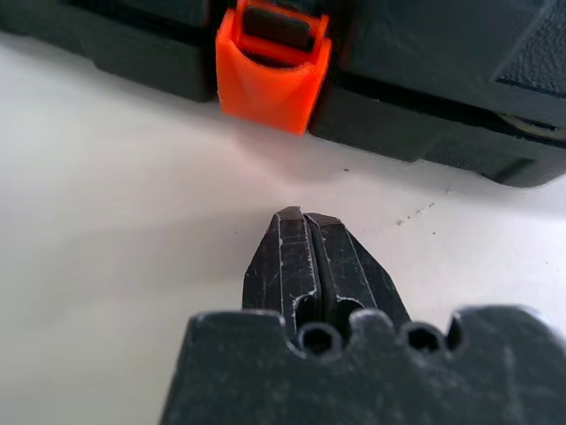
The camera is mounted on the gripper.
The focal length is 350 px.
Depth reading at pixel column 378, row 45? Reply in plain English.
Maybe 0.082 m.
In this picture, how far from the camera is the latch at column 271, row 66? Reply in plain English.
Close to 0.090 m.
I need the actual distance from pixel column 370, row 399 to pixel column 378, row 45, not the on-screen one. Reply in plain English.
Straight line: 0.075 m.
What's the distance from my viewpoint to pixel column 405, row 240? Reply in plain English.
0.111 m or so.
